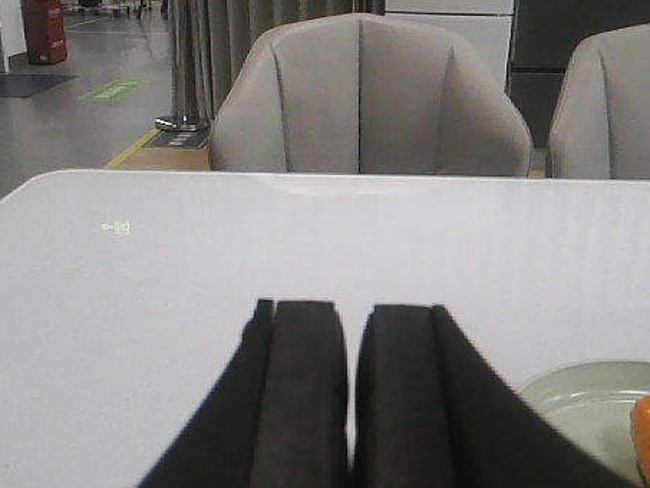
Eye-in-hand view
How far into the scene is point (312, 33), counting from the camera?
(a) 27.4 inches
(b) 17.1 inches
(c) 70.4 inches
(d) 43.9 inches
d
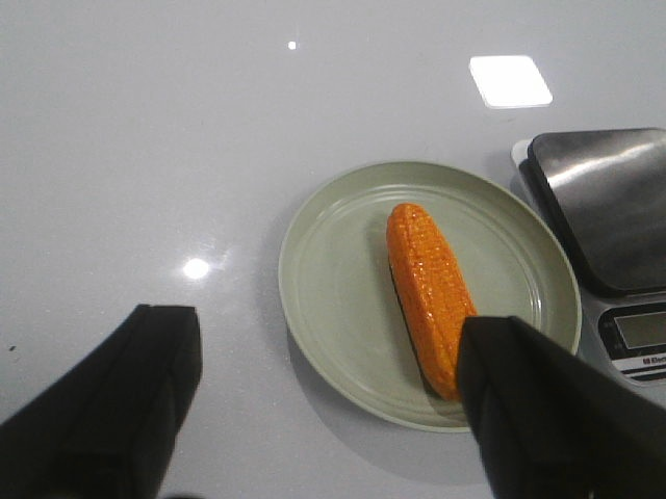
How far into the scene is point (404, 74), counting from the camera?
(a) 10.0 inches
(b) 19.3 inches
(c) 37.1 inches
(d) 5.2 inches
b
